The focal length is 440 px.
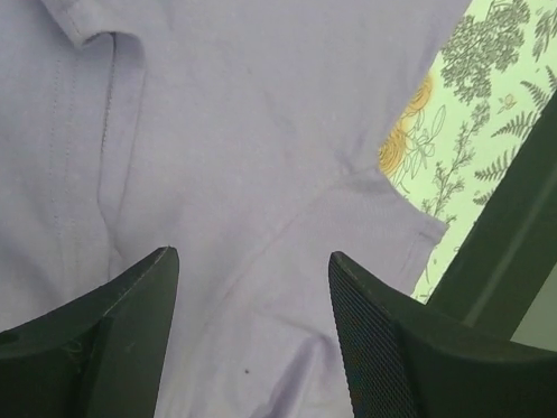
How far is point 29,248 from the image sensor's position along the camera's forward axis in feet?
0.608

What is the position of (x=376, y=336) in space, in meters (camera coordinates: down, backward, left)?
(0.026, -0.092, -0.020)

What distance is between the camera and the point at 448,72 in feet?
0.919

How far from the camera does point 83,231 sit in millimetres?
195

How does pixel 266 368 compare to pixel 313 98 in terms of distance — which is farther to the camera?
pixel 266 368

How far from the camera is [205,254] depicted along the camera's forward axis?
22.9 centimetres

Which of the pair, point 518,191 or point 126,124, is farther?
point 518,191

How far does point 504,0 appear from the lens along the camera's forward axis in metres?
0.288

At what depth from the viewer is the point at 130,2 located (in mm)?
181

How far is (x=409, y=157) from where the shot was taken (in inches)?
11.09

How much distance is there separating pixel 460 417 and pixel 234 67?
0.610 feet

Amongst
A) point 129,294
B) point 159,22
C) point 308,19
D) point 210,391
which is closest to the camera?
point 129,294

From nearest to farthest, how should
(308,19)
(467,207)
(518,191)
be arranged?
(308,19)
(467,207)
(518,191)

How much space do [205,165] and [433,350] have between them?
0.164 m

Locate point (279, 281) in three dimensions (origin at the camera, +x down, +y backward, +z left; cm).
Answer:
(4.2, -25.6, 0.0)

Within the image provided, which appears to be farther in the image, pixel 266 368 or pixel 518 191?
pixel 518 191

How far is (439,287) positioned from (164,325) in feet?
0.826

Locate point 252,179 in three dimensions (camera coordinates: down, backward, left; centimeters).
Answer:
(-1.5, -23.1, 1.4)

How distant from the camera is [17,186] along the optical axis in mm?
177

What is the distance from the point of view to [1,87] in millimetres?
165

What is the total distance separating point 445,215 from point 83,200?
0.777 ft

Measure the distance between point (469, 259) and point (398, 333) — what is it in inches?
11.22
